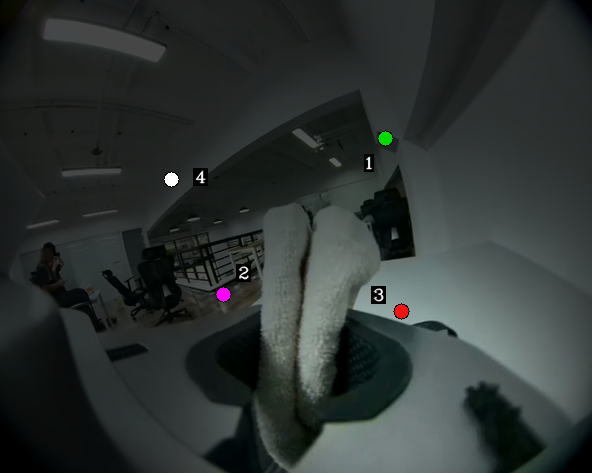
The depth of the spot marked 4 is 3.10 m.
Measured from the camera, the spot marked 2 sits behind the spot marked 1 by 1.70 m.
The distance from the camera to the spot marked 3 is 0.32 m.
